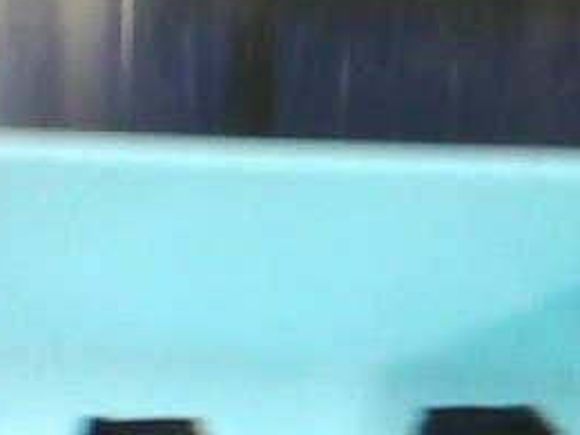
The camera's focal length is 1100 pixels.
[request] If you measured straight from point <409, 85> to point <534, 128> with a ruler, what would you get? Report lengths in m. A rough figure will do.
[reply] 0.05
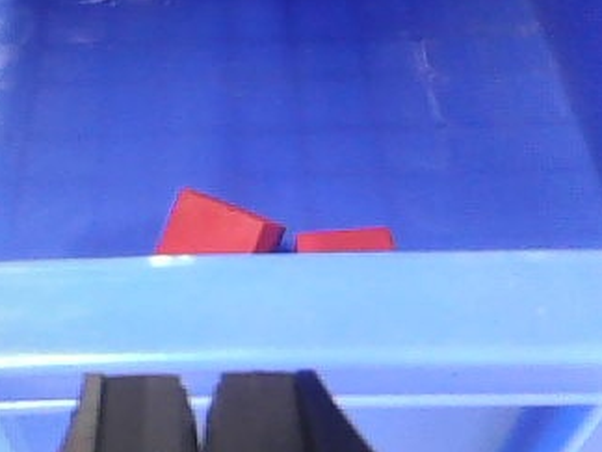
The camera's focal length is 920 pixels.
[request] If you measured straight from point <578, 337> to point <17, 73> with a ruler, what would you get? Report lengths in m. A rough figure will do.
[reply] 0.34
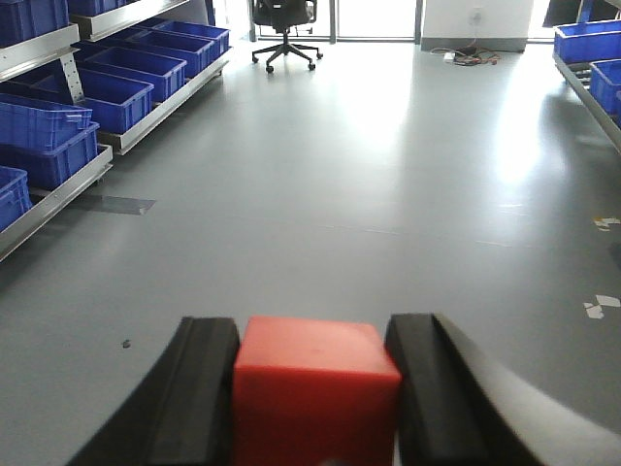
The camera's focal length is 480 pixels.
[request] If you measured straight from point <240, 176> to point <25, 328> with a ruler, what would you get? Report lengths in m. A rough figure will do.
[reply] 1.17
